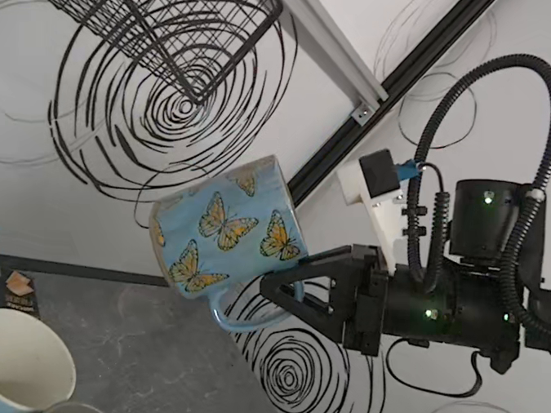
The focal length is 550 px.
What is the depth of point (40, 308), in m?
0.592
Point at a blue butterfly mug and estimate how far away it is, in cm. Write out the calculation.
Pixel: (222, 228)
Endpoints: (167, 279), (299, 228)
Size in pixels = √((299 − 167)² + (279 − 228)²) = 142 px
Actual size ≈ 11.0 cm
Depth = focal length × actual size / size in pixels = 550 × 11.0 / 142 = 42.6 cm
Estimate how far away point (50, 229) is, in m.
0.665
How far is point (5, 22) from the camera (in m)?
0.469
